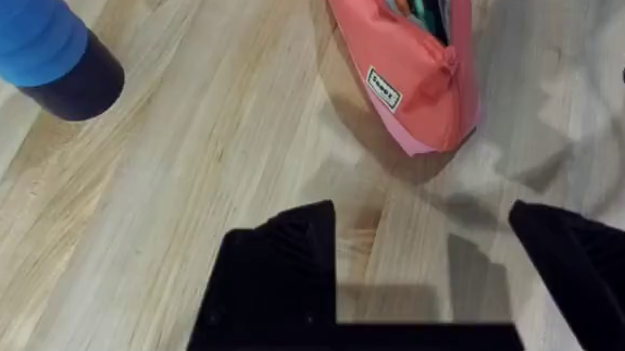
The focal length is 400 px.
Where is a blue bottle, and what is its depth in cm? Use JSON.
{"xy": [44, 44], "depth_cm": 27.8}
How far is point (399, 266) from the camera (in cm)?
31.0
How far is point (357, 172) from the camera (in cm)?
33.5
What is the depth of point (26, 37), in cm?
26.7
